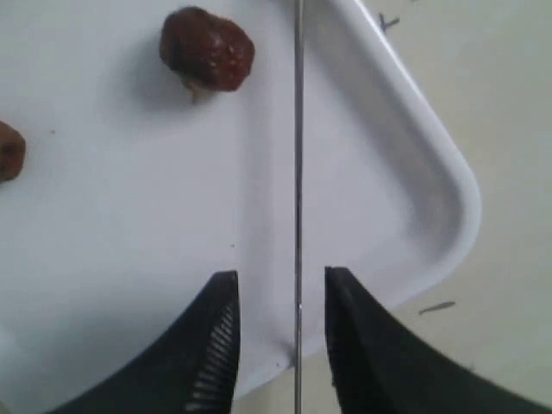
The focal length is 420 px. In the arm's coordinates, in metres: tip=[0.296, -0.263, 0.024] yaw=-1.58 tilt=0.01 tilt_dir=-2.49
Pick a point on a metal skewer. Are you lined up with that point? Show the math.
Metal skewer: at (297, 172)
Going straight down, the gripper lands at: (278, 241)
Gap right in the picture ≈ 0.007 m
Gap up in the picture ≈ 0.026 m
Picture right, in the arm's axes = (cos(yaw), sin(yaw)) = (cos(-1.58), sin(-1.58)) = (-0.009, -1.000)
Picture up, in the arm's axes = (-sin(yaw), cos(yaw)) = (1.000, -0.009)
Move = gap right · picture right + gap up · picture up = 0.007 · (-0.009, -1.000) + 0.026 · (1.000, -0.009) = (0.026, -0.007) m
Goal = tip + move = (0.296, -0.263) + (0.026, -0.007) = (0.322, -0.270) m
Length of the move = √(0.026² + (-0.007)²) = 0.027 m
Lined up (within 0.02 m)? 0.027 ≥ 0.02, so no
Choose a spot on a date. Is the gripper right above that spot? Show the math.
Date: at (207, 47)
Going straight down, the gripper lands at: (278, 241)
Gap right in the picture ≈ -0.019 m
Gap up in the picture ≈ 0.067 m
Picture right, in the arm's axes = (cos(yaw), sin(yaw)) = (cos(-1.58), sin(-1.58)) = (-0.009, -1.000)
Picture up, in the arm's axes = (-sin(yaw), cos(yaw)) = (1.000, -0.009)
Move = gap right · picture right + gap up · picture up = -0.019 · (-0.009, -1.000) + 0.067 · (1.000, -0.009) = (0.067, 0.018) m
Goal = tip + move = (0.296, -0.263) + (0.067, 0.018) = (0.363, -0.245) m
Length of the move = √(0.067² + 0.018²) = 0.069 m
Lined up (within 0.02 m)? 0.069 ≥ 0.02, so no
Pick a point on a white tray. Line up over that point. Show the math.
White tray: at (129, 216)
Going straight down, the gripper lands at: (278, 241)
Gap right in the picture ≈ -0.052 m
Gap up in the picture ≈ 0.010 m
Picture right, in the arm's axes = (cos(yaw), sin(yaw)) = (cos(-1.58), sin(-1.58)) = (-0.009, -1.000)
Picture up, in the arm's axes = (-sin(yaw), cos(yaw)) = (1.000, -0.009)
Move = gap right · picture right + gap up · picture up = -0.052 · (-0.009, -1.000) + 0.010 · (1.000, -0.009) = (0.010, 0.052) m
Goal = tip + move = (0.296, -0.263) + (0.010, 0.052) = (0.306, -0.211) m
Length of the move = √(0.010² + 0.052²) = 0.053 m
Lined up to begin with (within 0.02 m)? 0.053 ≥ 0.02, so no
